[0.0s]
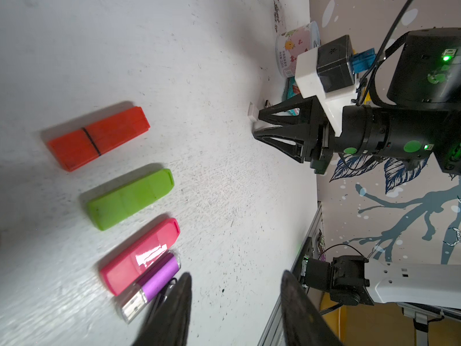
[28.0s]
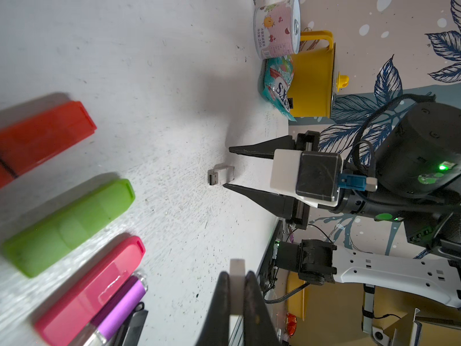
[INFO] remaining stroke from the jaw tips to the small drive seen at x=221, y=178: 15.1 cm
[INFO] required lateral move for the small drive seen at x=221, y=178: left
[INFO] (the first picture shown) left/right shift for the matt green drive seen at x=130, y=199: 6.9 cm left
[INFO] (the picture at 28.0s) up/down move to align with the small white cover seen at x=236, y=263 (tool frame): 0.5 cm up
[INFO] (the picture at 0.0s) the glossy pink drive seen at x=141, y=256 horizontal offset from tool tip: 6.5 cm left
